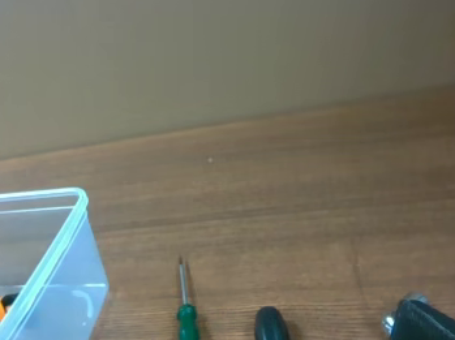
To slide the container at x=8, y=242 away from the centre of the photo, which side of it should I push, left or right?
right
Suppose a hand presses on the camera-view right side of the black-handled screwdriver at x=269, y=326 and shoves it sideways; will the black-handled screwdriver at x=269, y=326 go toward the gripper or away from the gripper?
toward the gripper
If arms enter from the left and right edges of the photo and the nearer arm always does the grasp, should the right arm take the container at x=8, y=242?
no
